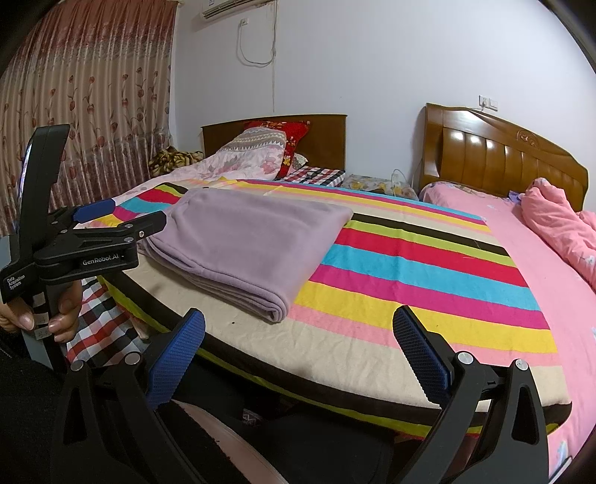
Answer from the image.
Could you estimate how far the spot at pixel (x=165, y=249) is from the camera (mm)? 275 mm
I want to know how far the spot at pixel (x=381, y=363) is from the camera. (in mm) 183 mm
Tell me the distance between the spot at pixel (x=123, y=179) and the spot at pixel (x=381, y=363). (in mm) 2319 mm
